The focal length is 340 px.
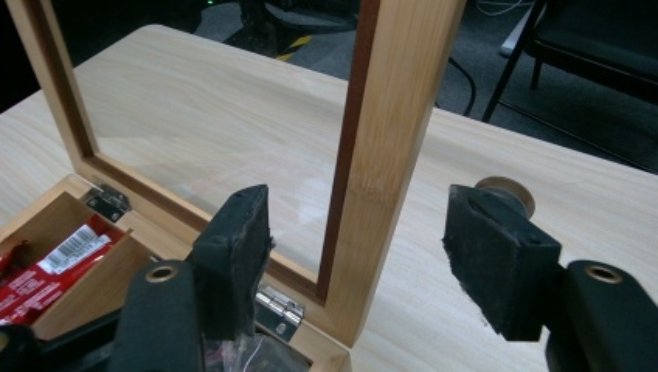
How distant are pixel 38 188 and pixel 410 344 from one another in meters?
0.37

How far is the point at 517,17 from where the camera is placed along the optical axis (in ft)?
5.11

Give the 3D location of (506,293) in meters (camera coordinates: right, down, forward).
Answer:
(0.037, 0.022, 0.069)

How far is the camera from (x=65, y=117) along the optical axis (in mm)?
207

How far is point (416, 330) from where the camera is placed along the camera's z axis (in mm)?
231

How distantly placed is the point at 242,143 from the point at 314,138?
0.242ft

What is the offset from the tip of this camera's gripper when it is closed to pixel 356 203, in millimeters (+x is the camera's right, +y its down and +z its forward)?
(1, 0, 5)

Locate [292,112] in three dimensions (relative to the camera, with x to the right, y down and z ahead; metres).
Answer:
(-0.039, -0.080, 0.370)

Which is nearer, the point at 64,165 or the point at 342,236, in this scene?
the point at 342,236

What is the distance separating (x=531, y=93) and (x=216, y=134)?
1.29 meters

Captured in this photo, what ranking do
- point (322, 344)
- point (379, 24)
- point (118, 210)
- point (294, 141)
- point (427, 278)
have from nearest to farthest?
point (379, 24) < point (322, 344) < point (118, 210) < point (427, 278) < point (294, 141)

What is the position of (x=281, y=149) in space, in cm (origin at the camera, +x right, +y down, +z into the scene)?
(-4.7, -3.6, 33.8)

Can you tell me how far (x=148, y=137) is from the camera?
0.36 meters

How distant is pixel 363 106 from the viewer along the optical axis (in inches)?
3.90

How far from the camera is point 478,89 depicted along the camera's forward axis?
1.30 meters

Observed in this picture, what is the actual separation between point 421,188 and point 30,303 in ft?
0.92

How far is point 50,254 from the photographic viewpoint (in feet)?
0.69

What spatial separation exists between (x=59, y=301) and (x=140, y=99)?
0.29 meters

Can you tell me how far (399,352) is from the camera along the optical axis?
0.22 meters

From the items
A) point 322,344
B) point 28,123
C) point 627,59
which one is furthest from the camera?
point 627,59

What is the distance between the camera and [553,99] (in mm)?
1230

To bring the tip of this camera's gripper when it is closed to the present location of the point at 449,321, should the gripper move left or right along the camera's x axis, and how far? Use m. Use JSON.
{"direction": "right", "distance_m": 0.075}

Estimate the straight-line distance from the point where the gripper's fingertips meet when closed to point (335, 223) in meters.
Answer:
0.02

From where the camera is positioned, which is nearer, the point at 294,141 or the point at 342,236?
the point at 342,236

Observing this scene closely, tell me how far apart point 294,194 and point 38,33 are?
19.8cm

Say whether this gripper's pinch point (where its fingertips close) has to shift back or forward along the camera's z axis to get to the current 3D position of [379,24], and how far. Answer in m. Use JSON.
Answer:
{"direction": "back", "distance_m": 0.026}

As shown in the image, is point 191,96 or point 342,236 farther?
point 191,96
